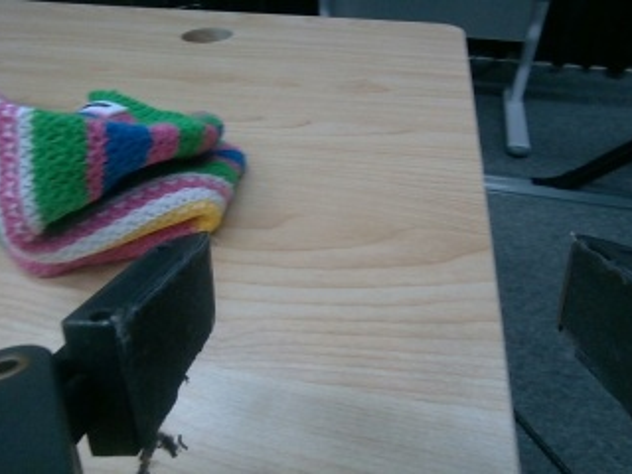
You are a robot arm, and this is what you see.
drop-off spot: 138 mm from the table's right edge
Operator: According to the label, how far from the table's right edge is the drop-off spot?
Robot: 138 mm
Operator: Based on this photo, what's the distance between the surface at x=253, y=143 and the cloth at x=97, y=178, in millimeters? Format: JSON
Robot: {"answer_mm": 124}
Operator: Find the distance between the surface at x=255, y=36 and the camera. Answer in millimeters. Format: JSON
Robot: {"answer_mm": 421}
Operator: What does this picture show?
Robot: It shows a striped knitted cloth on a light wooden table, seen between two black gripper fingers.
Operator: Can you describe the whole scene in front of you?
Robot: A folded, colourful striped knitted item lies on the left side of a light wood-grain table with a round hole near its far edge. My two dark gripper fingers show at the left and right of the view. Beyond the table's right edge there is a grey floor and a pale metal leg.
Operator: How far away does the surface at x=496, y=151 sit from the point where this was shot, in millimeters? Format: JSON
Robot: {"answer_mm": 1375}
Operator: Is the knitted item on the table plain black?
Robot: No, it is multicoloured, with stripes including green, pink, white, blue and yellow.
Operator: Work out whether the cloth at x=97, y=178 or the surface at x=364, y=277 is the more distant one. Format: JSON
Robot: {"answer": "surface at x=364, y=277"}
